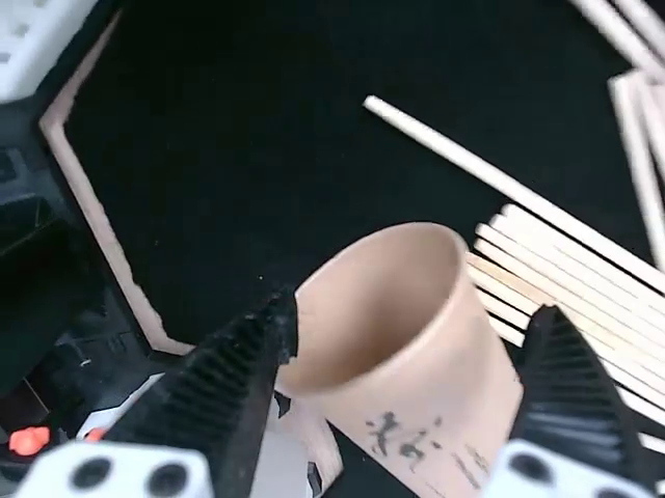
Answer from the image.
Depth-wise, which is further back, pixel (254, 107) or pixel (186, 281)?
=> pixel (186, 281)
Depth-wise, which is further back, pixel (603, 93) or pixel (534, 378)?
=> pixel (603, 93)
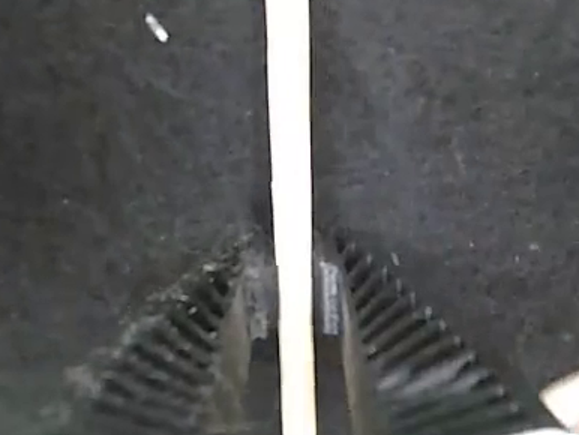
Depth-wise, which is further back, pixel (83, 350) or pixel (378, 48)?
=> pixel (83, 350)
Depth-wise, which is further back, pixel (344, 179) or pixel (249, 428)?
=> pixel (249, 428)
